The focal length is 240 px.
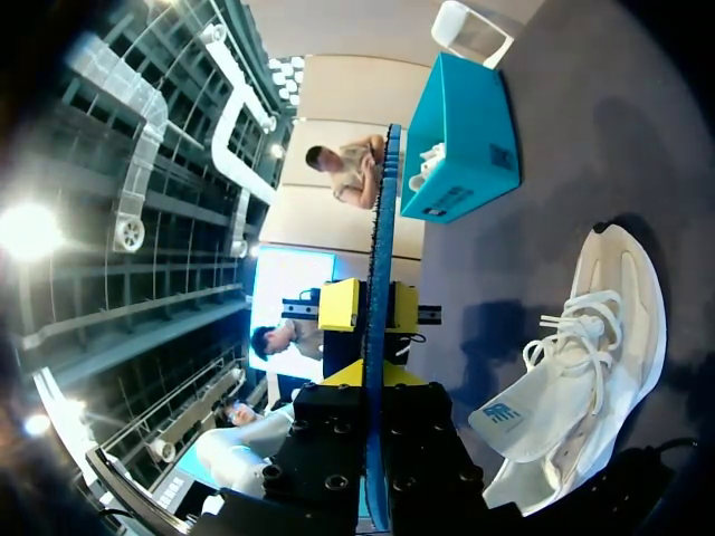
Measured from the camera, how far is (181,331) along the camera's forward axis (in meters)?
3.664

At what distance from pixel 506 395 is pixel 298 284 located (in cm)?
181.8

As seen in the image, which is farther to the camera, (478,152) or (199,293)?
(199,293)

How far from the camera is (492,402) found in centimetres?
12.7

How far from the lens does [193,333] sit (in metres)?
4.281

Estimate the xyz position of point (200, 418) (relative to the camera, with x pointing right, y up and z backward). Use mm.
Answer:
(-4490, -3728, -3997)

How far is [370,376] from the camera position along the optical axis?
0.282ft

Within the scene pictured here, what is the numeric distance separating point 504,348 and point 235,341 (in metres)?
7.307

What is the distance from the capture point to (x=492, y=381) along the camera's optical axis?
0.339 m

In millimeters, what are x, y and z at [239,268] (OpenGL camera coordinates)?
(-3811, 177, -5938)

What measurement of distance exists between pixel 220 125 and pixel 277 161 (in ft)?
7.586

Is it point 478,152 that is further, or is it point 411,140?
point 411,140

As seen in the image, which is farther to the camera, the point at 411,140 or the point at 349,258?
the point at 349,258

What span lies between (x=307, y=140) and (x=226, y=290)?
520.5 cm

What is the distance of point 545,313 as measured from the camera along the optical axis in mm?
246

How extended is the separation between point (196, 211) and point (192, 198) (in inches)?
12.40

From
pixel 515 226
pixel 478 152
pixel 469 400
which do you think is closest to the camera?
pixel 478 152

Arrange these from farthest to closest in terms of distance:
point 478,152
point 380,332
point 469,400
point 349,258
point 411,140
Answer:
point 349,258 → point 411,140 → point 469,400 → point 478,152 → point 380,332

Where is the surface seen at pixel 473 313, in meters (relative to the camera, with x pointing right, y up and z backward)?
(0.206, -0.080, -0.452)

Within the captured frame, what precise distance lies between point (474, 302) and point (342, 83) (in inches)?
92.69

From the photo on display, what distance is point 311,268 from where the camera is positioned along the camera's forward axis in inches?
72.20

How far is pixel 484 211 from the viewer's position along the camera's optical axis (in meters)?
0.440

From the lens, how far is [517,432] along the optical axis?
0.088 m
